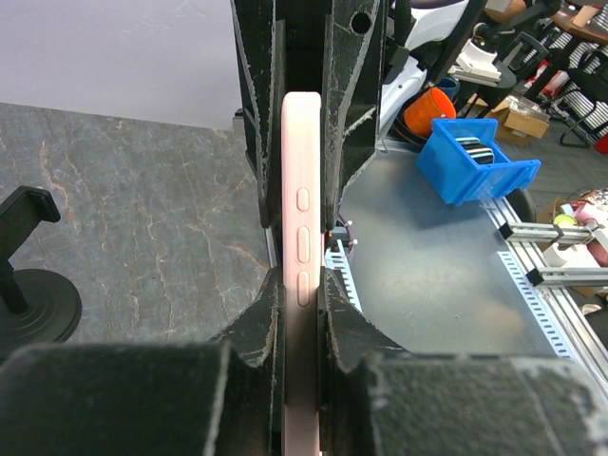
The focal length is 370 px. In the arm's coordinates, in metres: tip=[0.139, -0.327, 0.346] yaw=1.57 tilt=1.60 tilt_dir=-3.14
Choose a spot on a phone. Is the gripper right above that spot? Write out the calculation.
Phone: at (300, 118)
Going straight down, the gripper lands at: (230, 447)
Error right in the image: about -0.017 m, after correcting for the viewing angle (in raw pixels, the point is right of the landing spot)
Error up in the image: about 0.016 m
Image right, in the arm's axes = (cos(yaw), sin(yaw)) = (cos(1.57), sin(1.57)) = (0.001, 1.000)
Image up, in the arm's axes = (-sin(yaw), cos(yaw)) = (-1.000, 0.001)
Move = error right * image right + error up * image up = -0.017 * (0.001, 1.000) + 0.016 * (-1.000, 0.001) = (-0.016, -0.017) m
New position = tip + move = (0.139, -0.327) + (-0.016, -0.017) = (0.123, -0.344) m
Length of the move = sqrt((-0.016)^2 + (-0.017)^2) = 0.023 m
Lined up (within 0.02 m)? 0.023 >= 0.02, so no
